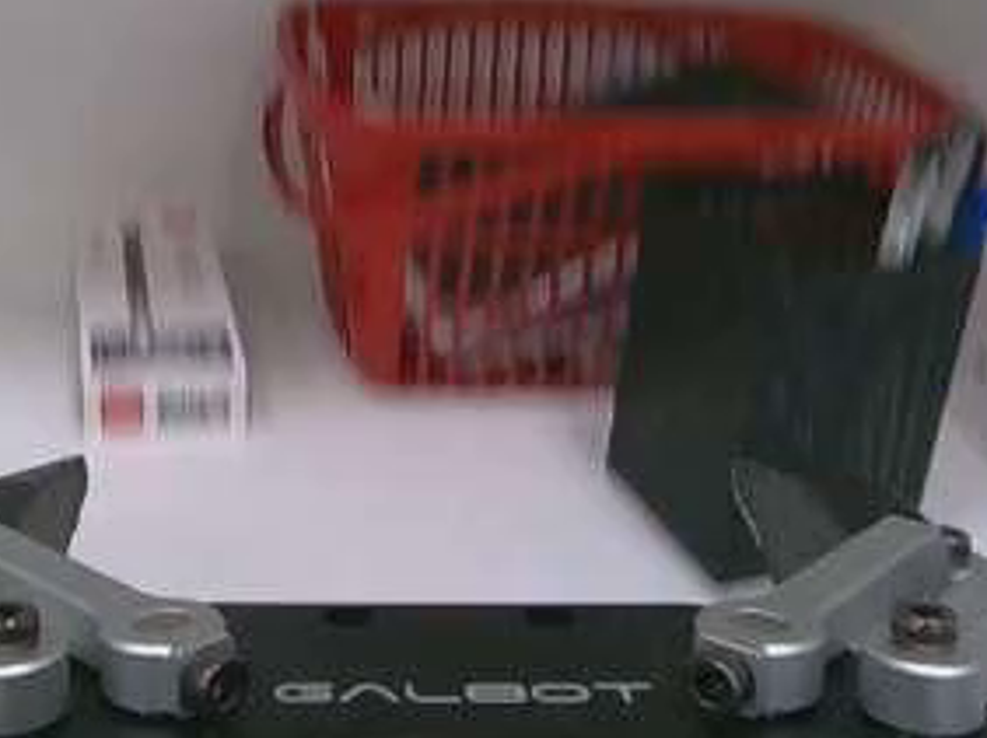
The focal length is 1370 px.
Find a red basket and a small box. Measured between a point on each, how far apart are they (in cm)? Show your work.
Red basket: pixel (593, 180), depth ≈ 46.2 cm
Small box: pixel (166, 327), depth ≈ 50.1 cm
Offset across the image ≈ 15.9 cm
Depth offset = 50.1 − 46.2 = 3.9 cm
Total distance = √(offset across the image² + depth offset²) = √(15.9² + 3.9²) = 16.4 cm
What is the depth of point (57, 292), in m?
0.568
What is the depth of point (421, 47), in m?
0.619
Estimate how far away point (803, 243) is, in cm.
44.2
